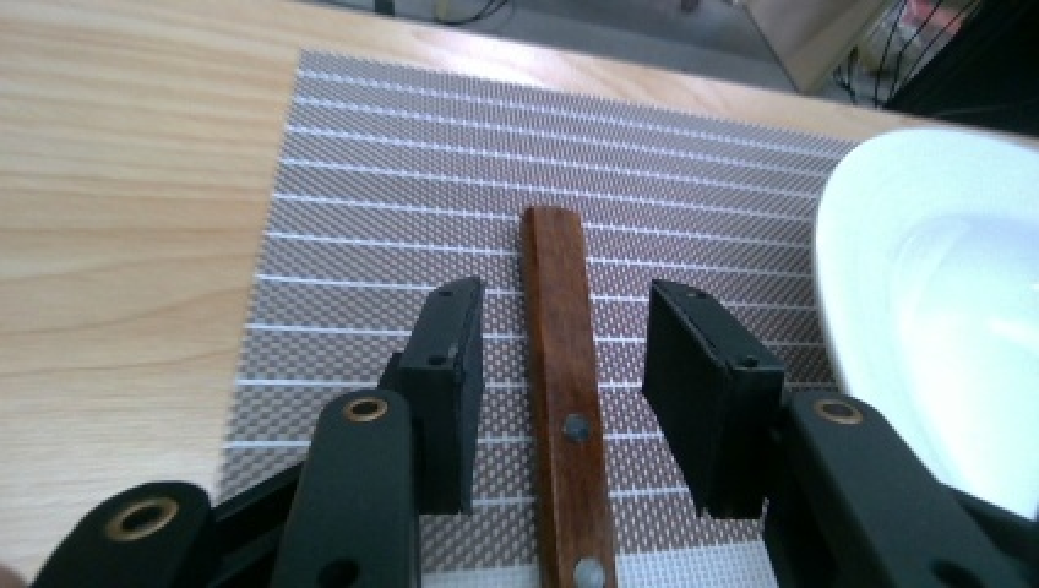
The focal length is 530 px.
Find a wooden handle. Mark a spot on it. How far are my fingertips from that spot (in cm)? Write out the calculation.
Where the fingertips would meet: pixel (564, 329), depth ≈ 11.4 cm
Wooden handle: pixel (564, 368), depth ≈ 10.0 cm
Forward = object depth − fingertip depth = 10.0 − 11.4 = -1.4 cm
Right of the fingertips ≈ -0.1 cm
Down from the fingertips ≈ 0.6 cm
Straight-line distance = √(forward² + right² + down²) = √((-1.4)² + (-0.1)² + 0.6²) = 1.5 cm
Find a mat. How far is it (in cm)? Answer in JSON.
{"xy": [368, 209], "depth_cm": 14.1}
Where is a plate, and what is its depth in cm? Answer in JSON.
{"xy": [944, 307], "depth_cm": 16.4}
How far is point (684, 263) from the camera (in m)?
0.161
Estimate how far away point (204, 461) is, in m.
0.099
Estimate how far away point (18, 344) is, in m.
0.102
